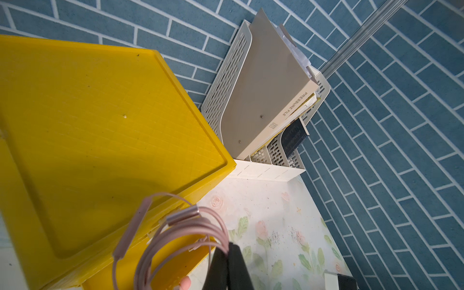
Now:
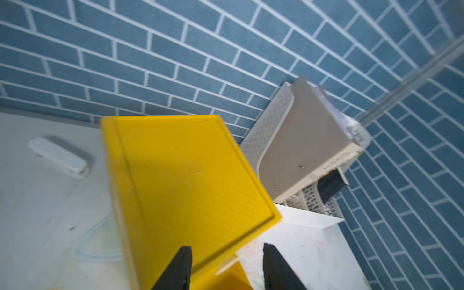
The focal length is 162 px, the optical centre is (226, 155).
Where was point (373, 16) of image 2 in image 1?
out of view
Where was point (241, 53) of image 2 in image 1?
out of view
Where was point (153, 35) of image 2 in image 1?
out of view
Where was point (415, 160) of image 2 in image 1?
[368, 108]
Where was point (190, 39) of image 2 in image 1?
out of view
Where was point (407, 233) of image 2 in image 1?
[356, 174]
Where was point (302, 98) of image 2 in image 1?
[262, 36]
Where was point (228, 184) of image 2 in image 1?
[167, 130]
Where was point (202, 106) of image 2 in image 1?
hidden
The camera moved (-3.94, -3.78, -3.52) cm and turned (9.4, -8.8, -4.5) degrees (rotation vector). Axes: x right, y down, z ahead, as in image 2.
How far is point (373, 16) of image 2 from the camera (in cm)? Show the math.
Same point in image 1: out of view, so can't triangulate
Depth ≈ 38.8 cm
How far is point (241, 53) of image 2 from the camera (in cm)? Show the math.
Same point in image 1: out of view, so can't triangulate
Depth ≈ 39.8 cm
